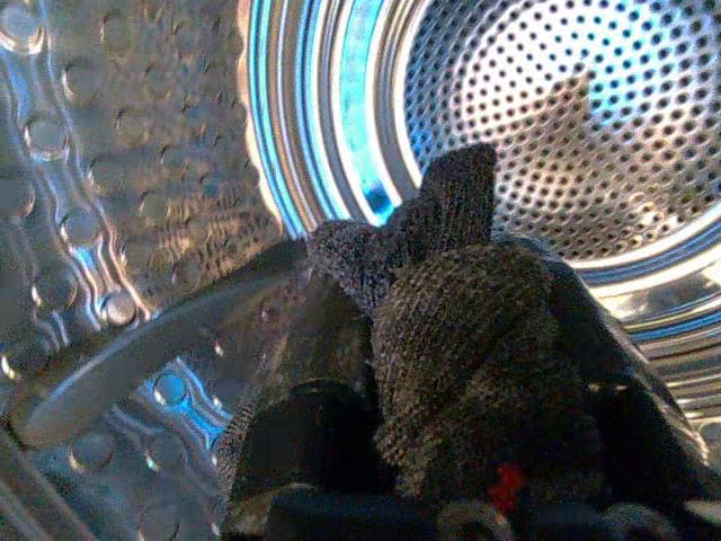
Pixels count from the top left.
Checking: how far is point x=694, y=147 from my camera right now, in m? 0.399
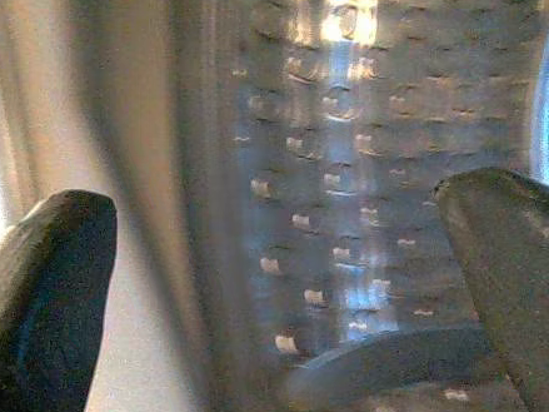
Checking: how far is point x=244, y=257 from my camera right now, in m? 0.335
